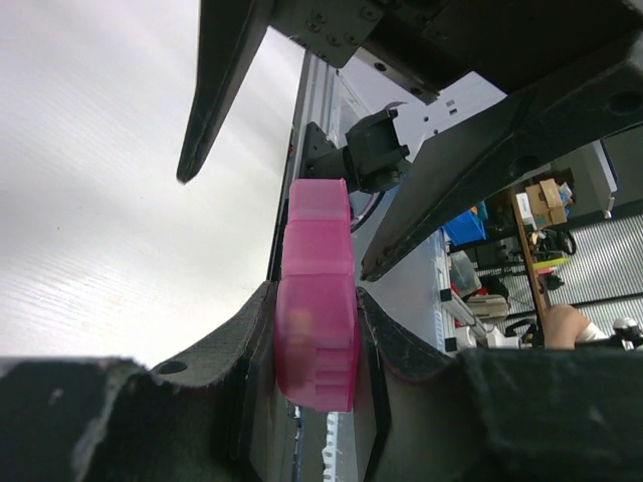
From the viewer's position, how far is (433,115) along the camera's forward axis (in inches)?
16.75

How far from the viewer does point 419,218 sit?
152mm

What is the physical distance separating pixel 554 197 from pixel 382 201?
111.40 inches

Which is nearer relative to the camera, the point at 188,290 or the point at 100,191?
the point at 100,191

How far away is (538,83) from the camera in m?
0.126

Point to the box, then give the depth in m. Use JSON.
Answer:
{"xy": [316, 302], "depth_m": 0.112}

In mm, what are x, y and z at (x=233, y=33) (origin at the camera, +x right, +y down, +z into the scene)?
(-27, -63, 118)

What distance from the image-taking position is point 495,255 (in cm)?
404.6

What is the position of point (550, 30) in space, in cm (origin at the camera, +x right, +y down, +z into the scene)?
(6.4, -6.0, 11.0)

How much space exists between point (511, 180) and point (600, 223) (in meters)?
4.848

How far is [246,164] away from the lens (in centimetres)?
45.1

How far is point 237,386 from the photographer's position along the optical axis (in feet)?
0.211

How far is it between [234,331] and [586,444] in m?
0.077

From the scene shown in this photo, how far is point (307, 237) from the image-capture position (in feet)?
0.433

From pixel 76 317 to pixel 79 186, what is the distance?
3.76 inches

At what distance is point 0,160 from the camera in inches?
9.73

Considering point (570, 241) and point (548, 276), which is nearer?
point (548, 276)

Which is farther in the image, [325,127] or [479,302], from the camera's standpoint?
[479,302]
